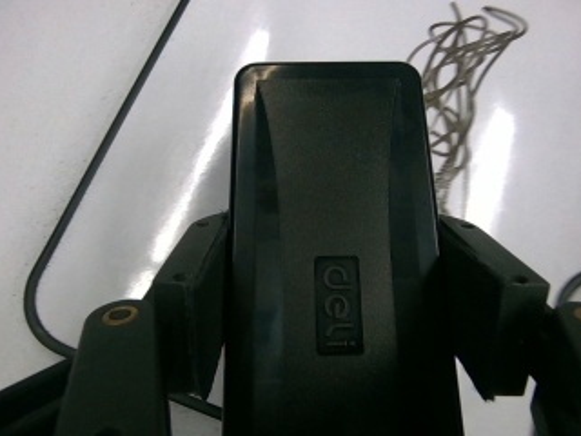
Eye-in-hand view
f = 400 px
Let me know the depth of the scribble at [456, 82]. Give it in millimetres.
Estimated at 145 mm.
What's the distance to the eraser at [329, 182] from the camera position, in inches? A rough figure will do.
It's 3 in away.
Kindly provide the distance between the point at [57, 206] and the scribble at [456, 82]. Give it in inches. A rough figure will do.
6 in
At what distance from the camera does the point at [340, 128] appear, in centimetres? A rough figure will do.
Approximately 9 cm.
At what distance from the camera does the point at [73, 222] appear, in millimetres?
132 mm, roughly.
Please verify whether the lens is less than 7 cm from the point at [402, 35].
no
